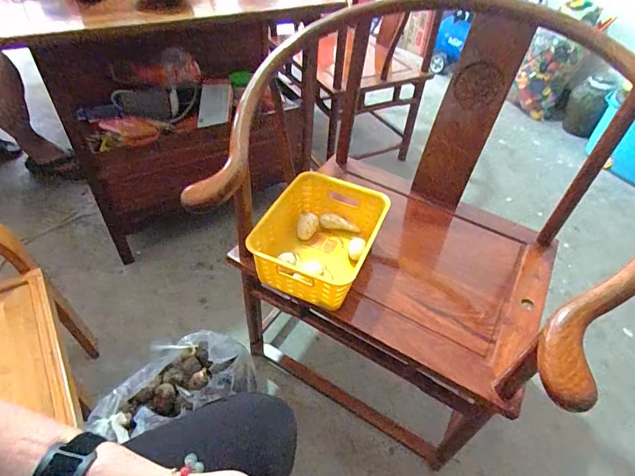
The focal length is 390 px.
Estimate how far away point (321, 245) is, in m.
0.678
